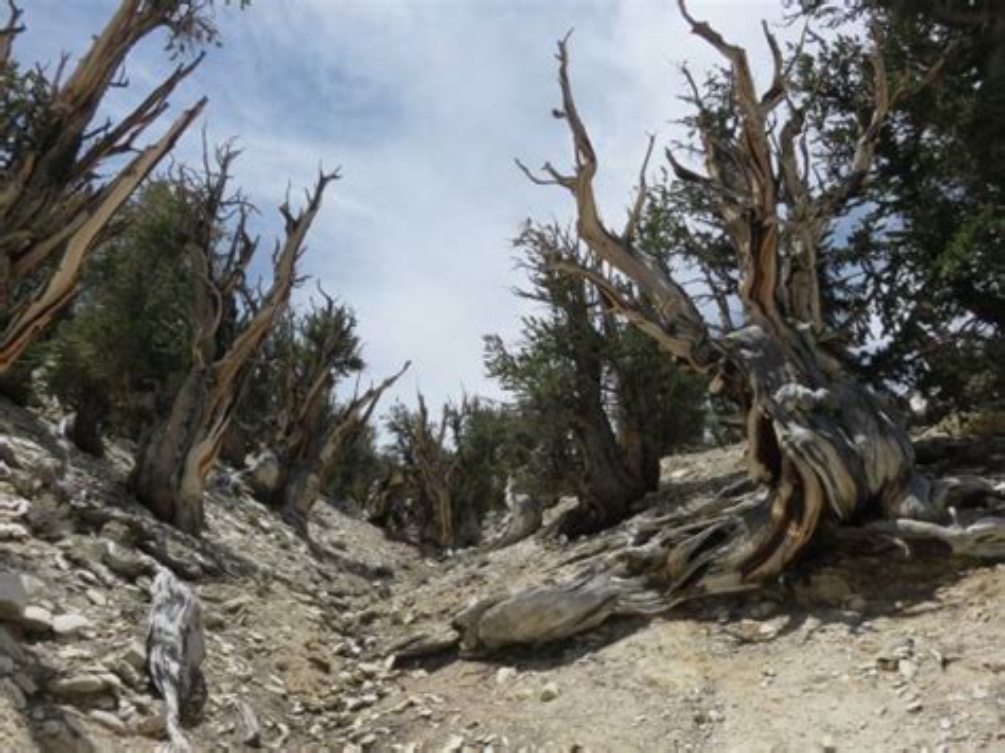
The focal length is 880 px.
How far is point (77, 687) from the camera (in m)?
3.367
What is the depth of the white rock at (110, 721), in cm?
330.1
